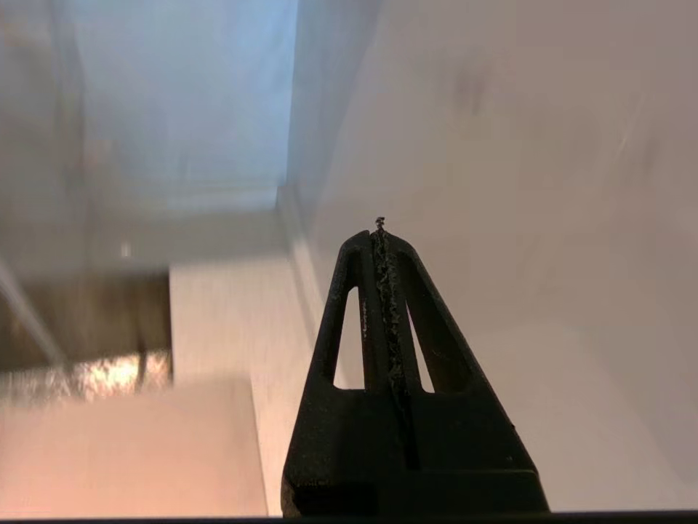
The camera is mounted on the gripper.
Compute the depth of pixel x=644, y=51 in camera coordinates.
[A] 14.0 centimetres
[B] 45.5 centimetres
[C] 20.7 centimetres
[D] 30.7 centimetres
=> A
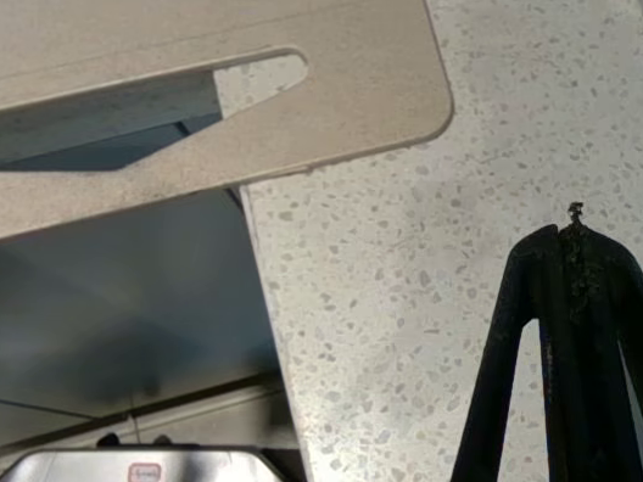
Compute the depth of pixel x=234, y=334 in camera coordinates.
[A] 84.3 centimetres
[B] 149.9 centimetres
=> A
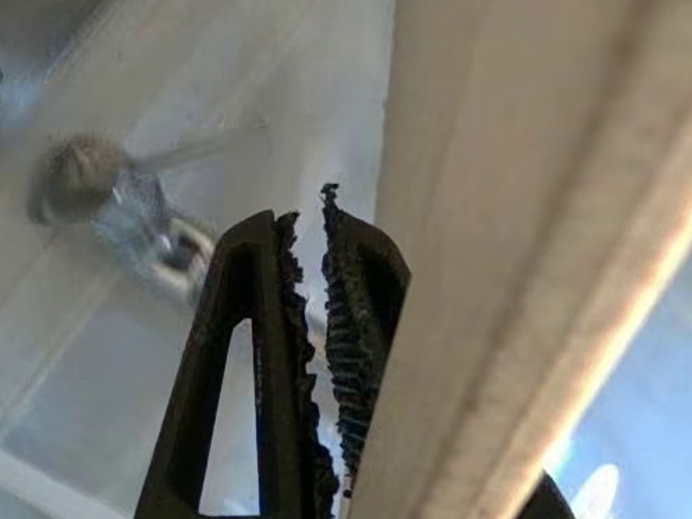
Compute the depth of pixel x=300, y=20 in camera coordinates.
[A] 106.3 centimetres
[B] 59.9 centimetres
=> B
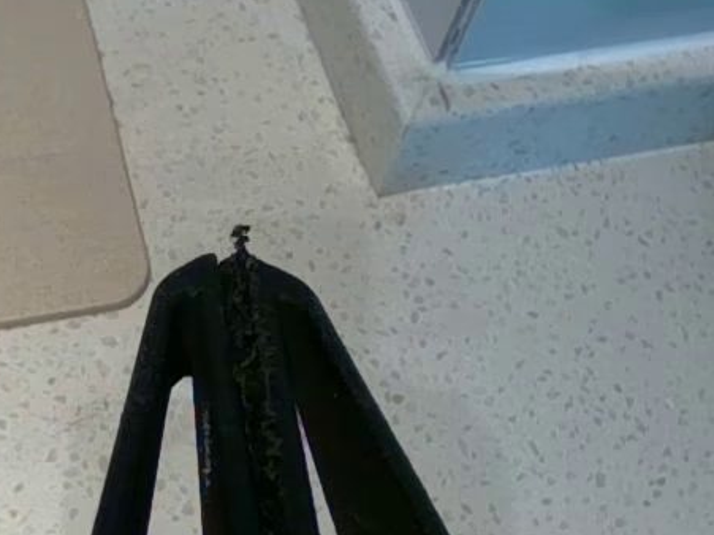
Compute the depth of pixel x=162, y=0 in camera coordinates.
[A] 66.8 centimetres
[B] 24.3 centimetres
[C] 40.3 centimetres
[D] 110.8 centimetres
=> C
